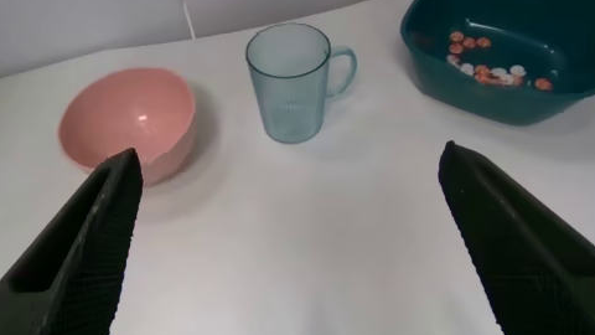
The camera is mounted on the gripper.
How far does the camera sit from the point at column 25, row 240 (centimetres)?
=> 40.7 cm
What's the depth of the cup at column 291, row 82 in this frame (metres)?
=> 0.381 m
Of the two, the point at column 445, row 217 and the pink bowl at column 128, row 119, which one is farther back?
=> The pink bowl at column 128, row 119
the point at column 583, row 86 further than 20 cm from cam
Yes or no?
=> Yes
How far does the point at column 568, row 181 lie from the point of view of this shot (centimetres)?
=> 42.8 cm
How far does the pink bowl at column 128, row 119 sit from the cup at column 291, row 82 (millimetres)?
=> 223 mm
